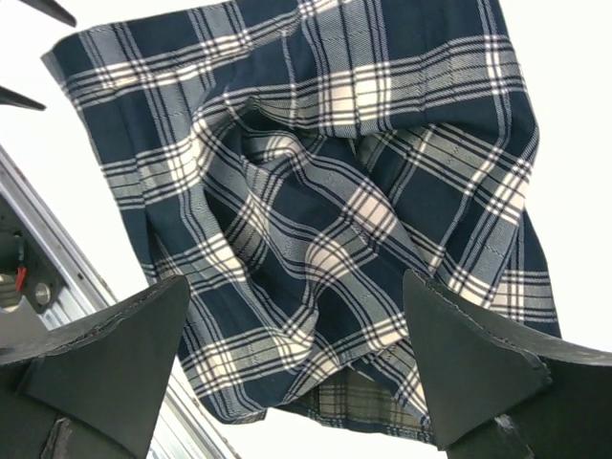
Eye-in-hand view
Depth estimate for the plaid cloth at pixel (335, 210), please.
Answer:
~10.4 inches.
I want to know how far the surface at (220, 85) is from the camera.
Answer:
~10.8 inches.
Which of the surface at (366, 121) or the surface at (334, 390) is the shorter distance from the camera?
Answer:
The surface at (366, 121).
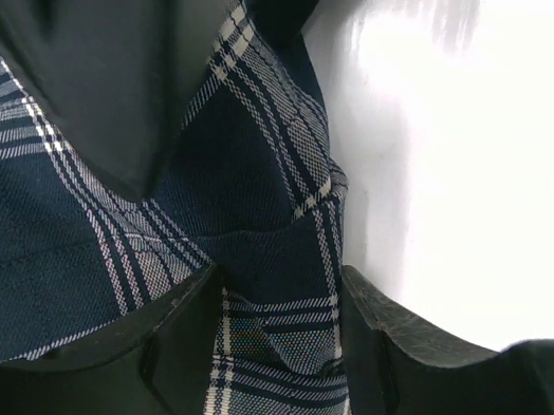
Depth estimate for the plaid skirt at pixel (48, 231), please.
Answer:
~6.1 inches.
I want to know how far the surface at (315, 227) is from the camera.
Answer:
~5.2 inches.
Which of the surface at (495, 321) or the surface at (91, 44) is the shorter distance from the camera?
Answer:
The surface at (91, 44).
